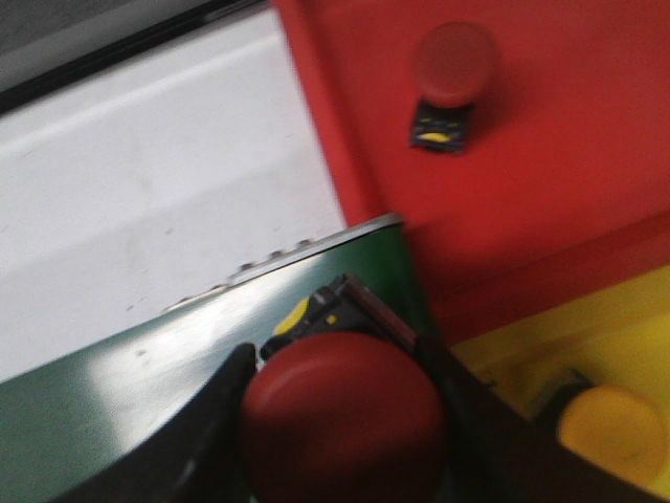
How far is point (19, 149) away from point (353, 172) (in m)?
0.226

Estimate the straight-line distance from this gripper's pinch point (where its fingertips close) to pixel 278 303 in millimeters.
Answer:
107

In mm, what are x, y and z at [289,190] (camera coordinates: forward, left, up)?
(305, 25, 29)

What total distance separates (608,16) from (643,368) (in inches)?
7.65

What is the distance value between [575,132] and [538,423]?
0.156 meters

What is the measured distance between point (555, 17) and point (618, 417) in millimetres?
223

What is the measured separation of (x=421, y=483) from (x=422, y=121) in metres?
0.202

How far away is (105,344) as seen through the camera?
22.9cm

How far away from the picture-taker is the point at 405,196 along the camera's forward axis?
29.0cm

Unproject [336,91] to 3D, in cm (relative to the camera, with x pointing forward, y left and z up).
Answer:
(29.7, -0.3, 8.5)

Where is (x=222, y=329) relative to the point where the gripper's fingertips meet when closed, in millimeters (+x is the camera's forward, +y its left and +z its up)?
(105, 50, -7)

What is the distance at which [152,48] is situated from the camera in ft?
1.104

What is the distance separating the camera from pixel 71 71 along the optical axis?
13.23 inches

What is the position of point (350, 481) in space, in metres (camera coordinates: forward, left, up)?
(0.083, -0.003, -0.039)

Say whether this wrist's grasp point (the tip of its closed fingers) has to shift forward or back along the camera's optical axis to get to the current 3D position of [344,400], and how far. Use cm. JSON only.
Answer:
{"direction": "back", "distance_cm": 3.1}

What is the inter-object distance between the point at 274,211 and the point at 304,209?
1.8cm

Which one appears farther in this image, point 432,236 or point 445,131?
point 432,236

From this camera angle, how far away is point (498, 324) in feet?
0.800

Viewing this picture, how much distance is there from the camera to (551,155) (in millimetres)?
285

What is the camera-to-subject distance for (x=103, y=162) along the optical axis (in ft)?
1.074

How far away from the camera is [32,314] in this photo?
313mm

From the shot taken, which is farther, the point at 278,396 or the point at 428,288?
the point at 428,288

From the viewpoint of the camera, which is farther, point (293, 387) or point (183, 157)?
point (183, 157)

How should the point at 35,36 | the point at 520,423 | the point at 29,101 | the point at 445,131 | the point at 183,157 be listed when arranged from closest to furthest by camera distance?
1. the point at 520,423
2. the point at 445,131
3. the point at 35,36
4. the point at 183,157
5. the point at 29,101

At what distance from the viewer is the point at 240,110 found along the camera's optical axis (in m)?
0.320

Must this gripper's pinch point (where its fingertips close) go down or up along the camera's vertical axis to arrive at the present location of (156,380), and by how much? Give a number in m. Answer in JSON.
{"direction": "down", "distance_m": 0.029}

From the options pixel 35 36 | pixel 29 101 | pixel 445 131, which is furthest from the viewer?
pixel 29 101
